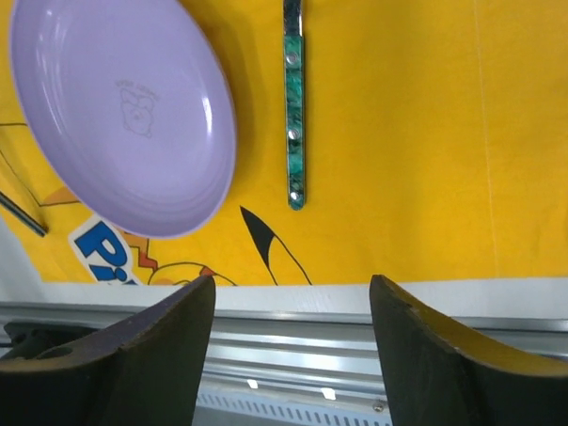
how much to nudge the hand left or right for the plate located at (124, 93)
Report lengths in inches. -> Roughly 5.2 inches to the left for the plate.
Gripper needs to go left or right to reach the yellow cloth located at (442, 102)? -> My answer: right.
If the hand keeps moving straight where it points, how far until the fingertips are level with the plate, in inches? -> Approx. 7.1 inches.
